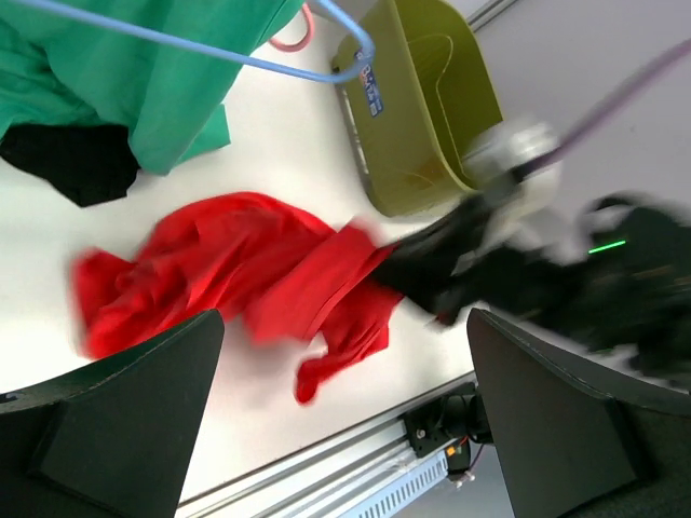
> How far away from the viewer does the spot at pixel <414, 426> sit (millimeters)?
642
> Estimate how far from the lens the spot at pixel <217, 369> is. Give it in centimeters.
47.9
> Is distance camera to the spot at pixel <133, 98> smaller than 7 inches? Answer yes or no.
no
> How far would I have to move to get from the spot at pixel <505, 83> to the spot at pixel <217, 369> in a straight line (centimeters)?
83.9
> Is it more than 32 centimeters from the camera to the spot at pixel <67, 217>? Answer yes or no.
yes
